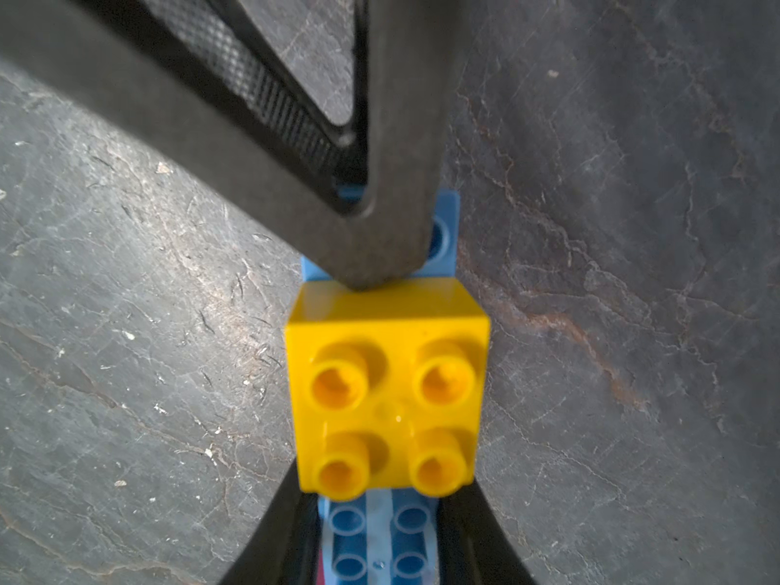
1. In the camera's picture, would you move the gripper up or down to point at the yellow brick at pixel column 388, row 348?
Options: up | down
up
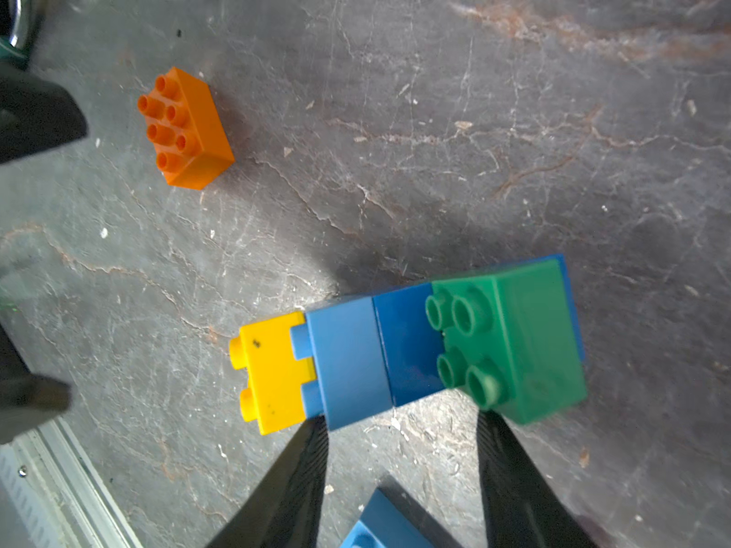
2. In the camera's picture, would you move the gripper up or down to point at the translucent orange six-stud plastic brick?
Options: up | down
up
